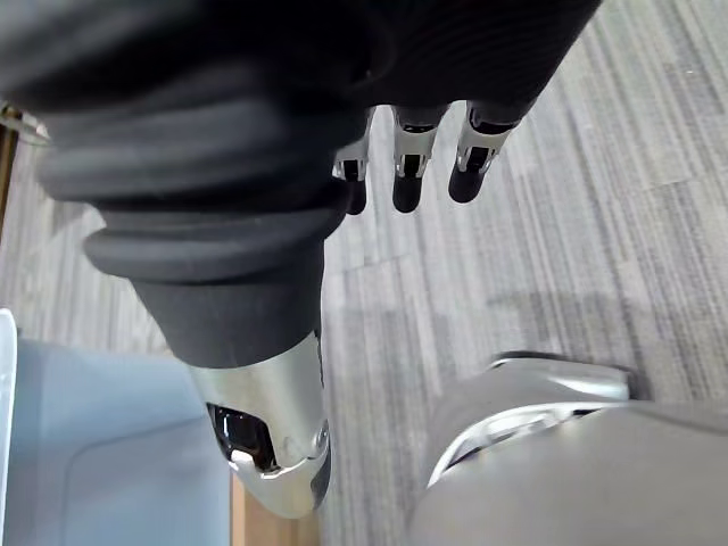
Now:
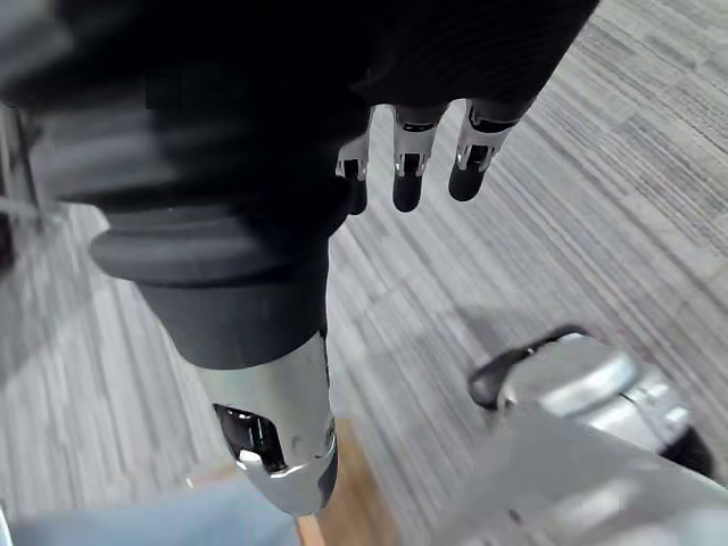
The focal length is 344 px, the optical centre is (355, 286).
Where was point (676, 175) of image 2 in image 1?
[688, 260]
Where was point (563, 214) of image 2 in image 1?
[561, 254]
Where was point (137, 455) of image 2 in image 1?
hidden
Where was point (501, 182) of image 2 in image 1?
[521, 199]
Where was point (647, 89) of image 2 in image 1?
[716, 157]
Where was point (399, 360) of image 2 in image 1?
[366, 322]
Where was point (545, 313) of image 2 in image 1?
[497, 335]
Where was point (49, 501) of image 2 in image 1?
[90, 316]
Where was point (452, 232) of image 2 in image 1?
[456, 230]
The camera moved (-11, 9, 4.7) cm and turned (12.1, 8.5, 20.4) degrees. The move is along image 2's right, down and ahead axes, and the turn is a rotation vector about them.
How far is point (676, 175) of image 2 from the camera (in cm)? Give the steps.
Match in image 1: (688, 260)
Lens distortion: small
With the camera's turn undone = (688, 260) rotated by (-12.1, -8.5, -20.4) degrees = (582, 239)
Disparity in x = 582 − 676 = -94 px
Pixels from centre = 582 − 355 = 227 px
Depth = (focal length × move right − pixels from centre × move ahead) ÷ disparity = (344 × (-11) − 227 × 4.7) ÷ (-94) = (-3784 − 1066.9) ÷ (-94) = -4850.9 ÷ (-94) = 51.6 cm
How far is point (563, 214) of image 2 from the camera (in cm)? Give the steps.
Match in image 1: (561, 254)
Lens distortion: small
With the camera's turn undone = (561, 254) rotated by (-12.1, -8.5, -20.4) degrees = (486, 270)
Disparity in x = 486 − 563 = -77 px
Pixels from centre = 486 − 355 = 131 px
Depth = (focal length × move right − pixels from centre × move ahead) ÷ disparity = (344 × (-11) − 131 × 4.7) ÷ (-77) = (-3784 − 615.7) ÷ (-77) = -4399.7 ÷ (-77) = 57.1 cm
